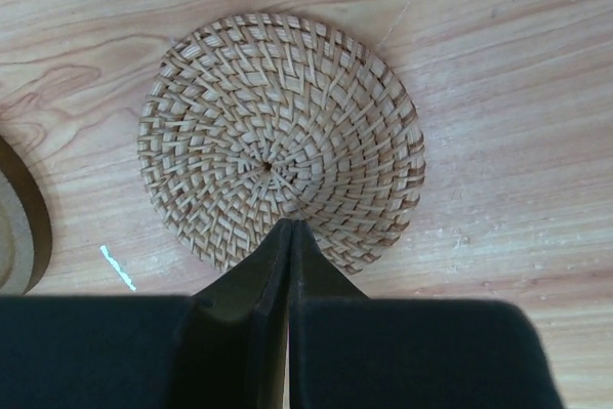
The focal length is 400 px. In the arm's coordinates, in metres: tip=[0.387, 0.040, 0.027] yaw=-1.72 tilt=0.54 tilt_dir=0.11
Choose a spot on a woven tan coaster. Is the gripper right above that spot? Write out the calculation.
Woven tan coaster: at (275, 119)
Where the gripper would land: (297, 218)
Offset right in the image ≈ -0.007 m
Offset up in the image ≈ 0.040 m
Image right, in the arm's axes = (cos(yaw), sin(yaw)) = (cos(-1.72), sin(-1.72)) = (-0.149, -0.989)
Image up, in the arm's axes = (-sin(yaw), cos(yaw)) = (0.989, -0.149)
Move = offset right × image right + offset up × image up = -0.007 × (-0.149, -0.989) + 0.040 × (0.989, -0.149) = (0.041, 0.001) m
Goal = tip + move = (0.387, 0.040) + (0.041, 0.001) = (0.428, 0.041) m
Distance to move = √(0.041² + 0.001²) = 0.041 m
Lined up (within 0.02 m)? 0.041 ≥ 0.02, so no
